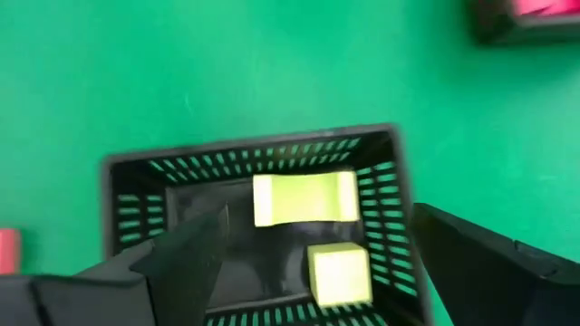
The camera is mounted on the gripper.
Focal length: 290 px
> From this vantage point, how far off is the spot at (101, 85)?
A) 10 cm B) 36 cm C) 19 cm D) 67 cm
C
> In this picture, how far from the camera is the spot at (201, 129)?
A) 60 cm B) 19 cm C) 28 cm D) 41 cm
B
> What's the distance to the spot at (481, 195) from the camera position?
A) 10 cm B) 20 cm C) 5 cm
B
